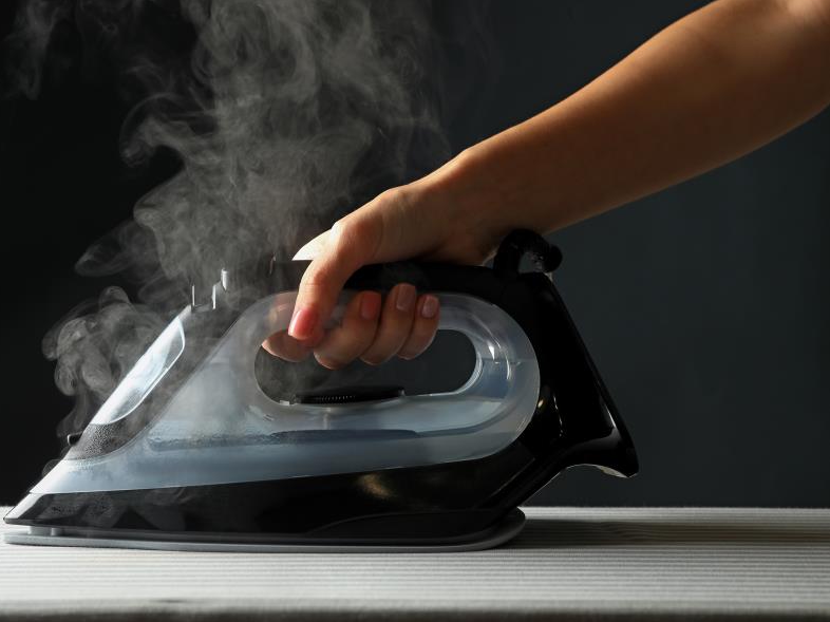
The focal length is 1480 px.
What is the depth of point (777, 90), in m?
0.724
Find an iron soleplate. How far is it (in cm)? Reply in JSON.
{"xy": [300, 548], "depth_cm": 64.8}
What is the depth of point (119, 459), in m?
0.658
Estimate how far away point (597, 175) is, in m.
0.749
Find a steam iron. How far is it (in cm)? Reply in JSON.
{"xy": [339, 434], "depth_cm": 67.8}
